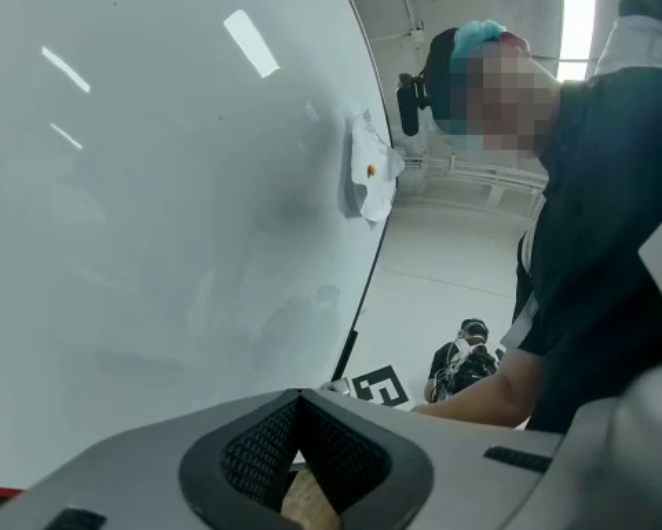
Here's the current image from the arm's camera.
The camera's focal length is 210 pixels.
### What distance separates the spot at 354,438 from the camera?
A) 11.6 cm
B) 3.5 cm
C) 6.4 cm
C

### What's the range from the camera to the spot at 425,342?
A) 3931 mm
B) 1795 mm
B

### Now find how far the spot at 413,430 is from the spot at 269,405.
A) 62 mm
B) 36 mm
A

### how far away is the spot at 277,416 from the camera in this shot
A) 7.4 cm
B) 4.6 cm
A

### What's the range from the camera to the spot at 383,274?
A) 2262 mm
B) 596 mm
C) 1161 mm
A

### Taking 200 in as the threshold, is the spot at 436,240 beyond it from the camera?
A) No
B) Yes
A

